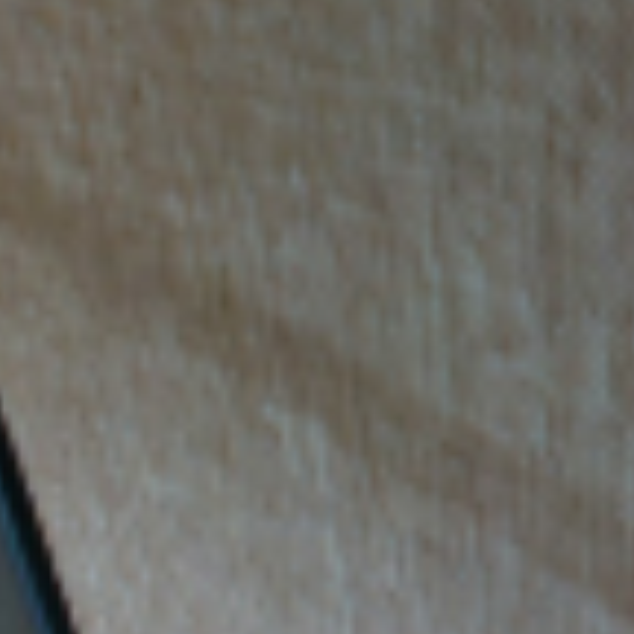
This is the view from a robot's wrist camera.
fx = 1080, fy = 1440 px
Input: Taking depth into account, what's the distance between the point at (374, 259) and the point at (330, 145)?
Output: Estimated: 0.9 centimeters.
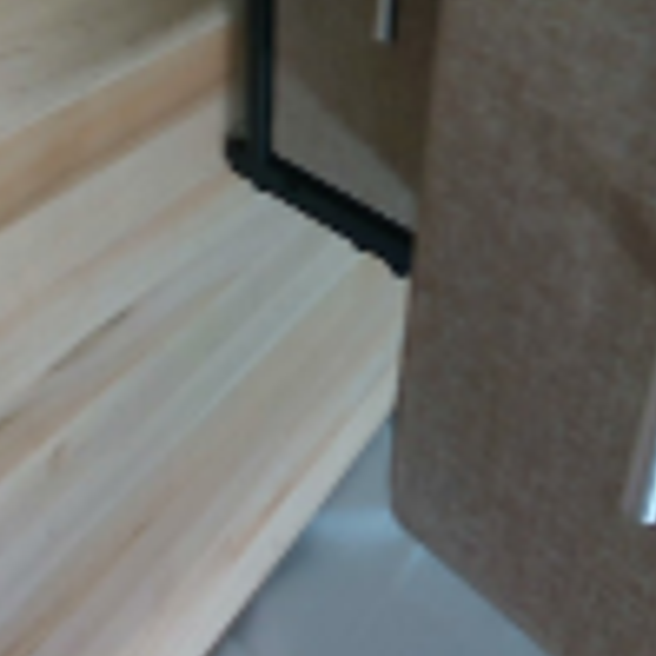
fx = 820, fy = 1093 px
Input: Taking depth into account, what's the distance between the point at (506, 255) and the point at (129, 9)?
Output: Estimated: 25.9 centimeters.
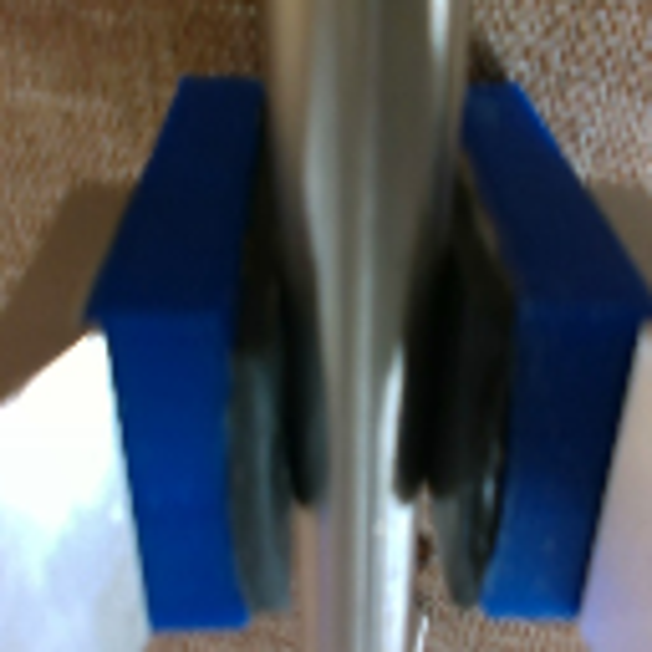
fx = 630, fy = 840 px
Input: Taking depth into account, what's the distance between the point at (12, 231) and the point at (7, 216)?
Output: Estimated: 0.2 centimeters.
